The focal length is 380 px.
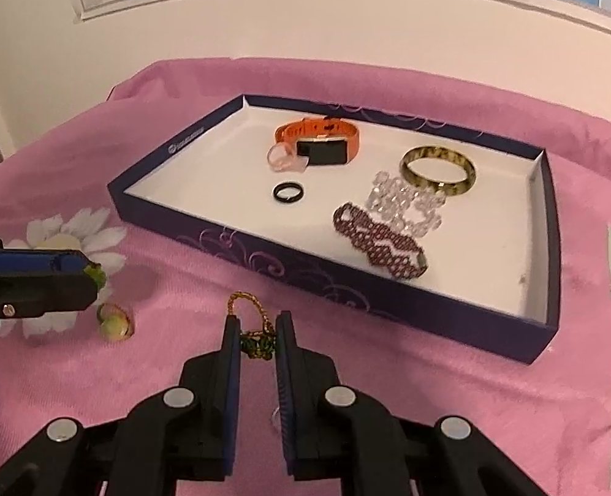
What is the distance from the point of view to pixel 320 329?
19.1 cm

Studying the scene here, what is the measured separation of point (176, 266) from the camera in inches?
9.00

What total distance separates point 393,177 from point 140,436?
0.261 m

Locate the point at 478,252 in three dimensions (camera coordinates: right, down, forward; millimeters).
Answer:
(111, 4, 222)

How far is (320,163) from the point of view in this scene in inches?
11.82

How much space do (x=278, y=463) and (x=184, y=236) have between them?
154 millimetres

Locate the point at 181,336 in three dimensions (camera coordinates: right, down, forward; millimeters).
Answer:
(-65, 48, 189)

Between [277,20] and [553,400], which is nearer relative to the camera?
[553,400]

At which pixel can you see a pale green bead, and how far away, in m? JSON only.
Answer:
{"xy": [115, 323], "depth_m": 0.184}

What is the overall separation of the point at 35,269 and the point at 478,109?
38.9cm

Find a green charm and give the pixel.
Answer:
(249, 319)

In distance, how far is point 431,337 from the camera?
0.182 meters

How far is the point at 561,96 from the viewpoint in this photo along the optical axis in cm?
30.0

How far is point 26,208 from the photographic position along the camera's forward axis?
0.952 feet

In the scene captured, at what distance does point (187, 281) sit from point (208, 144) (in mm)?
166

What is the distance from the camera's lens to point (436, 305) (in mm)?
167

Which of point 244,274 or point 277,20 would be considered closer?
point 244,274

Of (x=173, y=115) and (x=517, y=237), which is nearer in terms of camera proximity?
(x=517, y=237)

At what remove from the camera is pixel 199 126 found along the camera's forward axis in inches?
12.70
